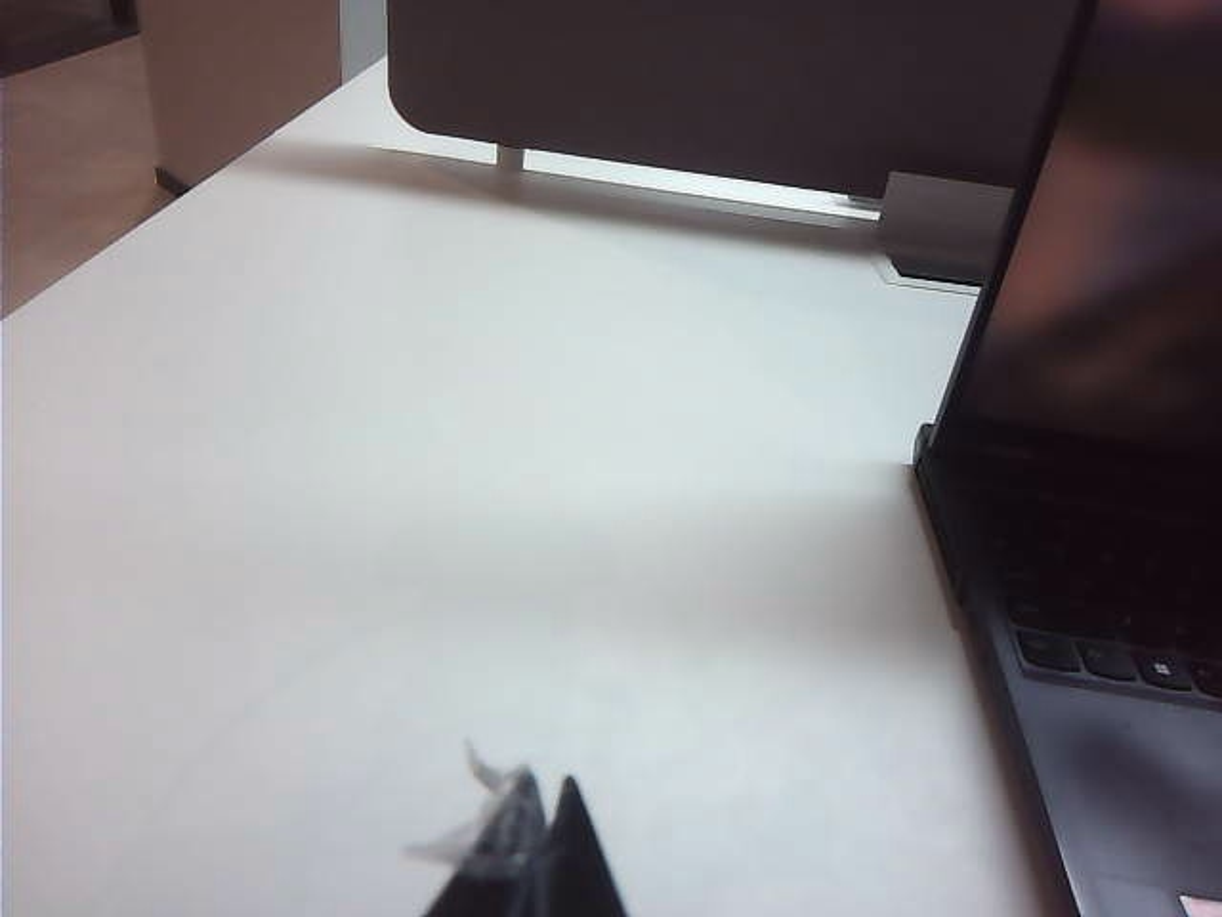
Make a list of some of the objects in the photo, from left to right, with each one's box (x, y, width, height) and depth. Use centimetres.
- dark desk divider panel: [388, 0, 689, 197]; 70.3 cm
- black laptop: [915, 0, 307, 917]; 39.8 cm

